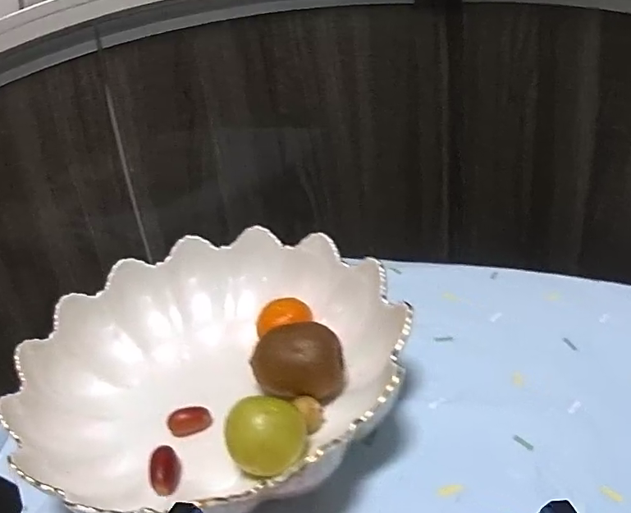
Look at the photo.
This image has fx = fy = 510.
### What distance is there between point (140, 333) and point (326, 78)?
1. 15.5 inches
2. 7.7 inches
1.

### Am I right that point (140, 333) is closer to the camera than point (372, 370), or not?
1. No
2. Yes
1.

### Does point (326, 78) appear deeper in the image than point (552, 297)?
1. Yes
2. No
1.

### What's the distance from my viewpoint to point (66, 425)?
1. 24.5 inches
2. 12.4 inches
2.

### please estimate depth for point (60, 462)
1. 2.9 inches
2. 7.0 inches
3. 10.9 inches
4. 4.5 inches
3.

